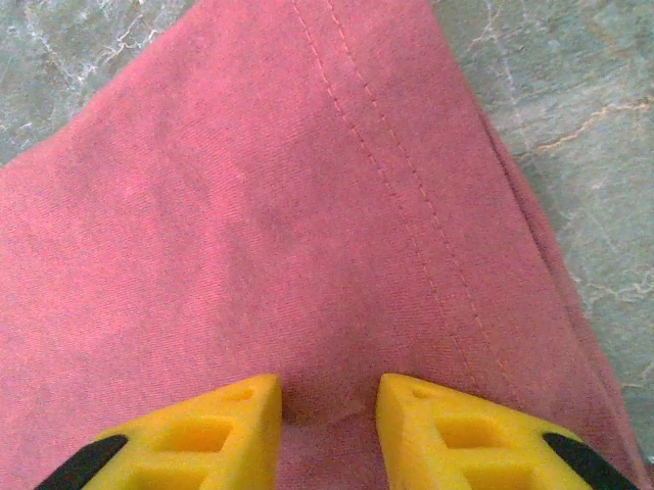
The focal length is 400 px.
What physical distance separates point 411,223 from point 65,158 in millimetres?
97

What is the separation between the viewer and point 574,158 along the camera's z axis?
76mm

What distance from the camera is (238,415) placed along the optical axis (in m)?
0.070

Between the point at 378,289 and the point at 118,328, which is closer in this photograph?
the point at 378,289

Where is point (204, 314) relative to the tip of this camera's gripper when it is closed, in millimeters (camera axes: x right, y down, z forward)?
(-33, -16, 11)

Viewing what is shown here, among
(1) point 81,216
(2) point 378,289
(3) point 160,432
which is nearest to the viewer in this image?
(3) point 160,432

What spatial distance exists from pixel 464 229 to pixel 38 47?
13.4 cm

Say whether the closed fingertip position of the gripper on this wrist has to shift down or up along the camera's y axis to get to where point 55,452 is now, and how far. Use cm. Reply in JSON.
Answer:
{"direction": "down", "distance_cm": 3.3}

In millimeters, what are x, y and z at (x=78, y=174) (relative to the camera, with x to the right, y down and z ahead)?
(-71, -19, 110)

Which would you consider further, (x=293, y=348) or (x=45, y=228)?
(x=45, y=228)

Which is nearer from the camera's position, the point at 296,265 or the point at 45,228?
the point at 296,265

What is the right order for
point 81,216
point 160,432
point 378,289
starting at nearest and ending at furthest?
point 160,432 < point 378,289 < point 81,216

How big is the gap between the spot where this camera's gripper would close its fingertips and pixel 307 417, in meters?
0.011

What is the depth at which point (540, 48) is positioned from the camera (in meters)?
0.076

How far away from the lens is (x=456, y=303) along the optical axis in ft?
0.271

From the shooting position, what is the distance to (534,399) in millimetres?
78

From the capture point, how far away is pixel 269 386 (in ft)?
0.270

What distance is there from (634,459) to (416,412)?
0.141ft

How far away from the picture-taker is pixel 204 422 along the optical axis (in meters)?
0.070

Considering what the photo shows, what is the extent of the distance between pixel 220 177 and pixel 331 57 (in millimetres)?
38

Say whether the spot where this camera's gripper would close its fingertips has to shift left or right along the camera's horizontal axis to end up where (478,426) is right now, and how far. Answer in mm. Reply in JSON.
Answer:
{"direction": "right", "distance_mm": 26}

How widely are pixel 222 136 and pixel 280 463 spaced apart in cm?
8.4

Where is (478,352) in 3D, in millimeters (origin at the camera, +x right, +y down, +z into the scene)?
(30, 23, 81)

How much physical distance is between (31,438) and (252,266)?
0.104 meters

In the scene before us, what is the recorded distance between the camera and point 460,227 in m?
0.081

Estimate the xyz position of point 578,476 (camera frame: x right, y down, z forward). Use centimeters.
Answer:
(3.3, 3.2, 5.3)

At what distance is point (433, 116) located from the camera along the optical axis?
0.265 ft
